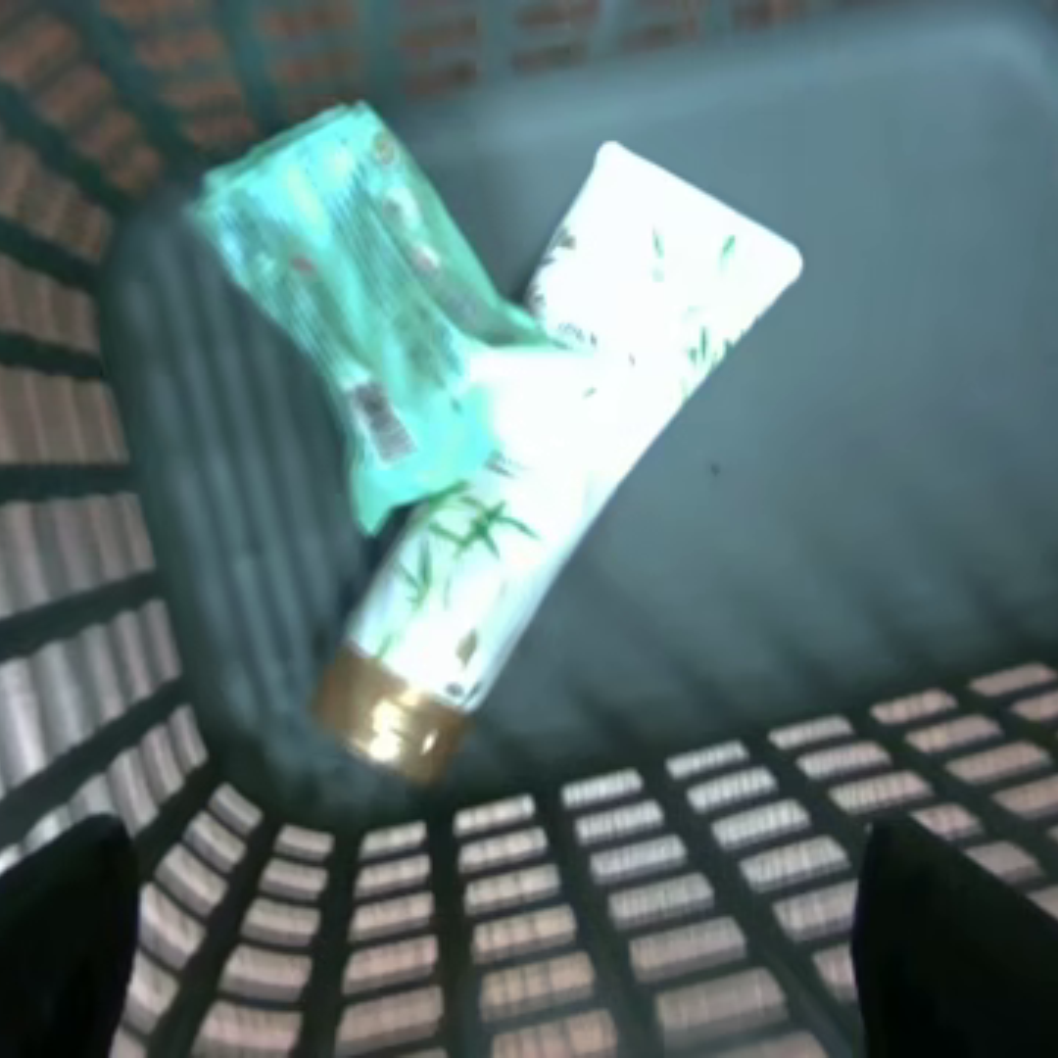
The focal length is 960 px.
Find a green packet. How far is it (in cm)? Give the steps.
Location: (321, 218)
Edge pixels: (292, 130), (480, 466)
Size in pixels = sqrt((480 - 292)**2 + (466 - 130)**2) = 385 px
Real size ~ 12.3 cm
Depth = focal length * real size / size in pixels = 960 * 12.3 / 385 = 30.7 cm
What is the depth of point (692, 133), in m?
0.327
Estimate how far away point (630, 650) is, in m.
0.335
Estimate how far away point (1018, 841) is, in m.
0.233
